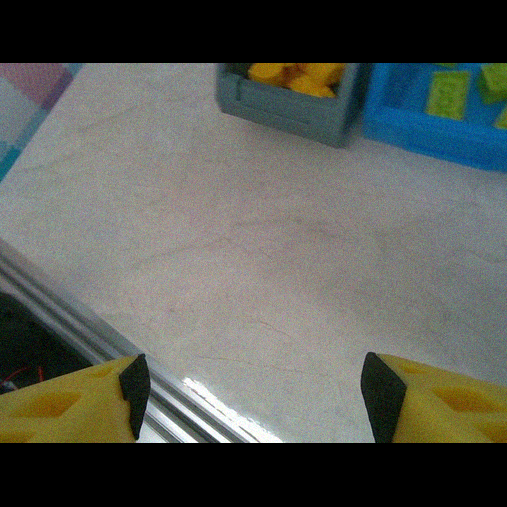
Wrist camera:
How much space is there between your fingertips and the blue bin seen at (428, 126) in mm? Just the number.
261
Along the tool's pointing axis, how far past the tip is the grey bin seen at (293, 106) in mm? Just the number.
265
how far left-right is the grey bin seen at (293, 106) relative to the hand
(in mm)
40 right
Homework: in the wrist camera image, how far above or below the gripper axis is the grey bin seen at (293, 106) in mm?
68 up
